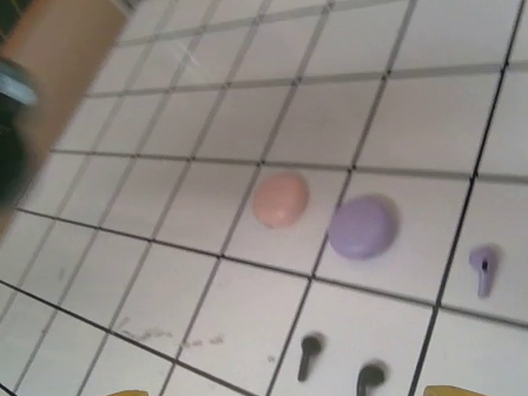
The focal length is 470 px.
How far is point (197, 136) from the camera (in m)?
0.526
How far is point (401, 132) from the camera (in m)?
0.385
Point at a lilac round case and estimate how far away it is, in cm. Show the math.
Location: (363, 224)
Opposite edges: (329, 239), (394, 217)
Size in the image = sqrt((394 - 329)^2 + (239 - 217)^2) = 69 px
True size: about 5.0 cm
Depth = focal length * true size / size in the image = 470 * 5.0 / 69 = 34.1 cm
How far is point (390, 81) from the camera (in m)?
0.415
